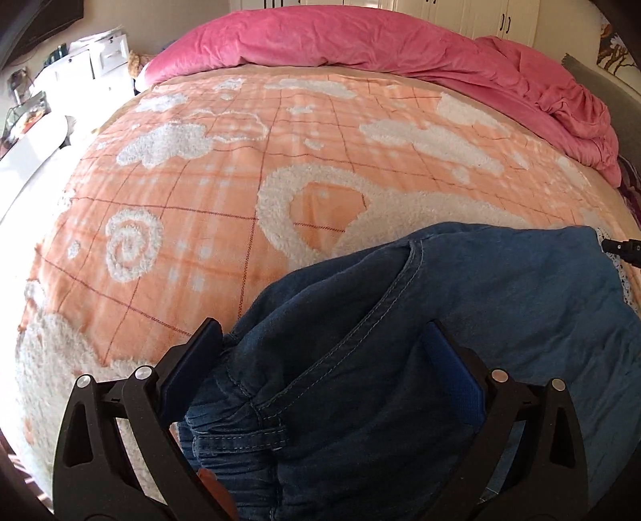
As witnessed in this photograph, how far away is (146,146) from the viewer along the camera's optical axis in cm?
21.5

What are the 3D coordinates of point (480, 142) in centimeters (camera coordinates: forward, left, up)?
(25.6, -21.7, 15.2)

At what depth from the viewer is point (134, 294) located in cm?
12.1

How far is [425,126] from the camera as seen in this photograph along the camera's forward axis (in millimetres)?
264

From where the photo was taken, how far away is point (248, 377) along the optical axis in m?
0.087

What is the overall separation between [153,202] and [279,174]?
0.352ft

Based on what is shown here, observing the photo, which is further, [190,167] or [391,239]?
[190,167]

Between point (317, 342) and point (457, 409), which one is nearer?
point (457, 409)

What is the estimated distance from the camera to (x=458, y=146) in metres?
0.242

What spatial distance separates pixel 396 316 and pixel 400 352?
0.017 m

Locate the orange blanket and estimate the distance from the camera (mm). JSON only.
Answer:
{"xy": [200, 180], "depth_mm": 177}

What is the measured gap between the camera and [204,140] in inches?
8.53

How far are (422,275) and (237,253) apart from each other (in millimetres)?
103

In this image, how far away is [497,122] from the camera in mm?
282

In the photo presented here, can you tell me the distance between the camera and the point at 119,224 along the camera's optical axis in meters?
0.151

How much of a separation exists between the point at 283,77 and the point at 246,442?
19.72 inches

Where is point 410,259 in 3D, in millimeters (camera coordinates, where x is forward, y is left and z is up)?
(116, -45, -2)

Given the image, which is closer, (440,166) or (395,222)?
(395,222)

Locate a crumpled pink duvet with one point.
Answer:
[361,40]
